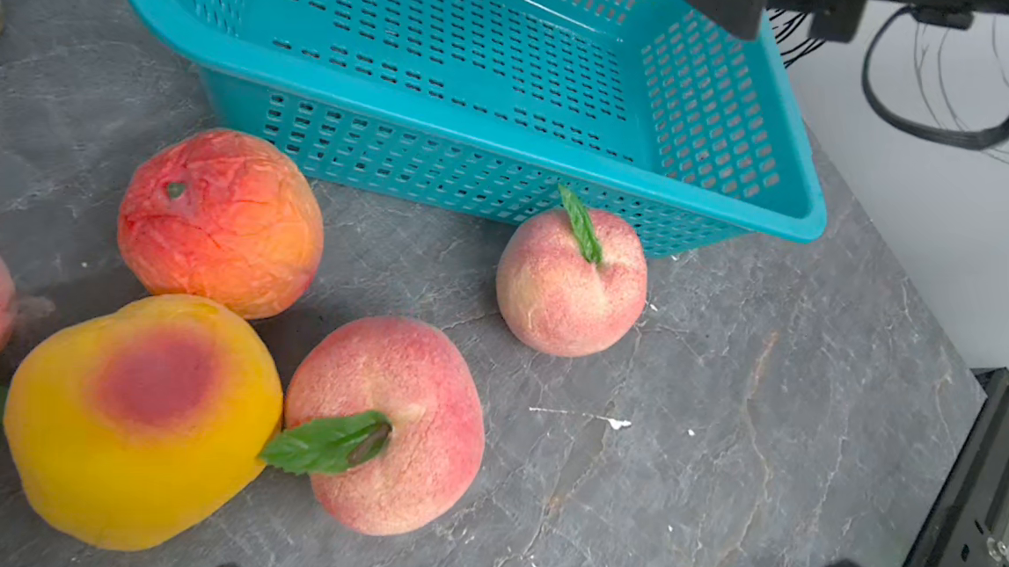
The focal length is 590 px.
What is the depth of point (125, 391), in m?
0.174
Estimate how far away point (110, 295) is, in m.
0.244
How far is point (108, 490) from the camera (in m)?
0.170
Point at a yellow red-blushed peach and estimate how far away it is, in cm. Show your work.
Location: (138, 425)
Endpoints: (106, 315), (187, 528)
Apparent size = √((187 − 106)² + (528 − 315)²) = 228 px
Real size ≈ 6.8 cm
Distance = focal length × real size / apparent size = 590 × 6.8 / 228 = 17.6 cm
